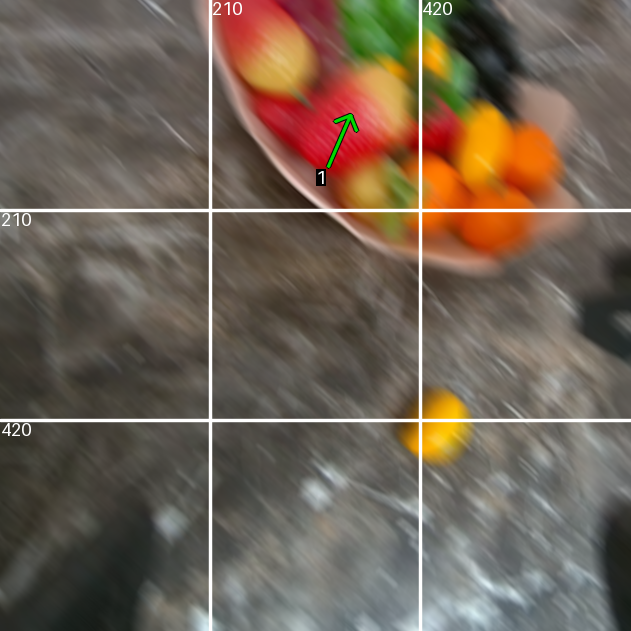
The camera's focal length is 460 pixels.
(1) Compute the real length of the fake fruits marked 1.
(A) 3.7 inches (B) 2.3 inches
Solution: (B) 2.3 inches
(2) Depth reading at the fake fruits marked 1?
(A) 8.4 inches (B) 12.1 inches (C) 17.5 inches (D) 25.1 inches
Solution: (A) 8.4 inches
